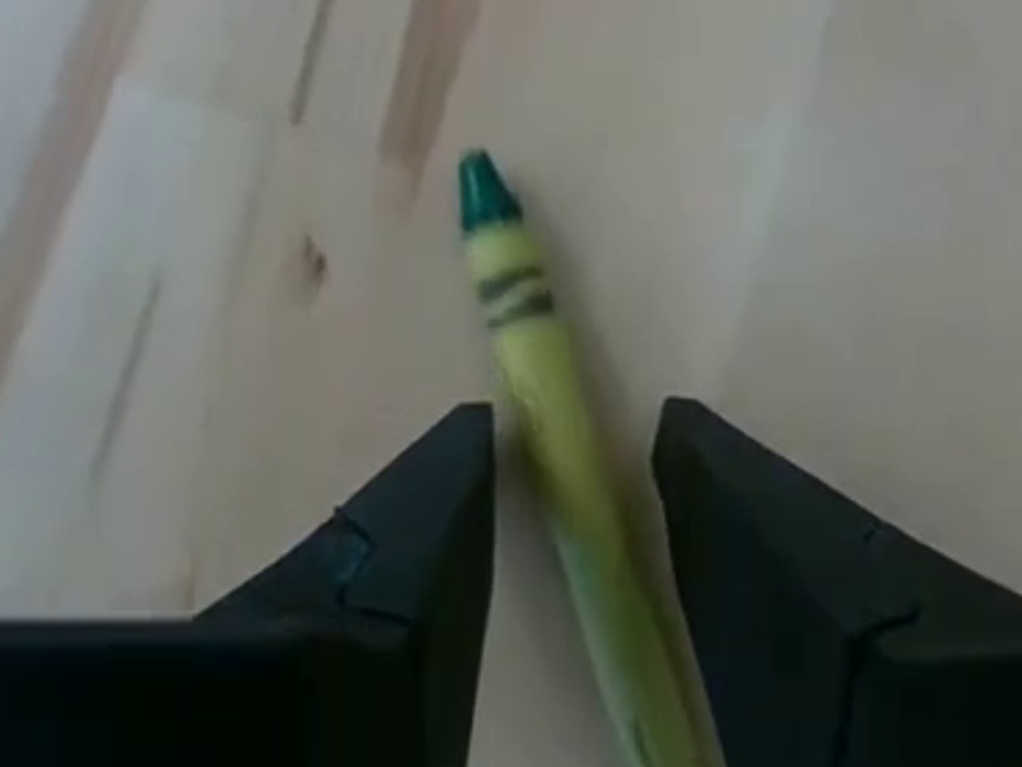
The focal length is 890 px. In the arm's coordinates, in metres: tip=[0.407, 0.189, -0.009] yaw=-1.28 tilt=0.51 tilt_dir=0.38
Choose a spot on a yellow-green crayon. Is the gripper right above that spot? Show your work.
Yellow-green crayon: at (531, 336)
Going straight down, the gripper lands at: (591, 453)
Gap right in the picture: about -0.007 m
Gap up in the picture: about 0.011 m
Picture right, in the arm's axes = (cos(yaw), sin(yaw)) = (cos(-1.28), sin(-1.28)) = (0.287, -0.958)
Picture up, in the arm's axes = (-sin(yaw), cos(yaw)) = (0.958, 0.287)
Move = gap right * picture right + gap up * picture up = -0.007 * (0.287, -0.958) + 0.011 * (0.958, 0.287) = (0.009, 0.010) m
Target = tip + move = (0.407, 0.189) + (0.009, 0.010) = (0.416, 0.199) m
Length of the move = sqrt(0.009^2 + 0.010^2) = 0.013 m
Lined up (within 0.02 m)? 0.013 < 0.02, so yes
